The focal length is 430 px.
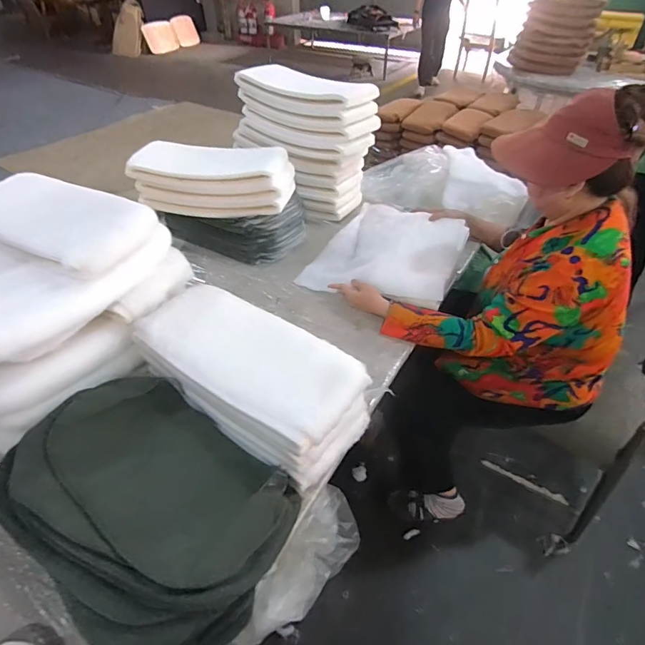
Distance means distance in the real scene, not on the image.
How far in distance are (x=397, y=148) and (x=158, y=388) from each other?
2.205m

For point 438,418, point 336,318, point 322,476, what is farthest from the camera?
point 438,418

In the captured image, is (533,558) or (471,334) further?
(533,558)

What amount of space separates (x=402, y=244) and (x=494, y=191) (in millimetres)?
493

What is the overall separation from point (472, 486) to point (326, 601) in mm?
631

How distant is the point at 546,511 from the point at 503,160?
1206 millimetres

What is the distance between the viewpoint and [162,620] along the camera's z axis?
60.6 centimetres

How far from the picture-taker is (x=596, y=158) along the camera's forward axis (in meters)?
0.851

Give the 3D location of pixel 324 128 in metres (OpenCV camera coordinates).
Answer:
(0.006, -0.590, 1.278)

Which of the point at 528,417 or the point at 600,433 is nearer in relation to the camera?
the point at 600,433

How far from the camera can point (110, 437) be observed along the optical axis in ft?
2.543

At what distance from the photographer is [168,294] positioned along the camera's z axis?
36.76 inches

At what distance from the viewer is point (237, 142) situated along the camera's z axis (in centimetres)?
149.8

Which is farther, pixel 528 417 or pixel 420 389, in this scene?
pixel 420 389

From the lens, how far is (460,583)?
135.5cm

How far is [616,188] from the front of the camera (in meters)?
0.898

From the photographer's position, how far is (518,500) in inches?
60.08

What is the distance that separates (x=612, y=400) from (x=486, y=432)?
50.6 cm

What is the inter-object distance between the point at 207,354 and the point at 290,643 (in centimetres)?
93.8

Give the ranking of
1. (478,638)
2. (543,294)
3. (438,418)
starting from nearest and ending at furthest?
(543,294) < (478,638) < (438,418)

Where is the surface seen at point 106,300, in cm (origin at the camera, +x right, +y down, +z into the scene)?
(-42.8, -4.4, 85.1)

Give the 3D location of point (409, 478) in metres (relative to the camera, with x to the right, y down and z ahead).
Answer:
(0.324, 0.574, 1.604)

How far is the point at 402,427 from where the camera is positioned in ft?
5.443
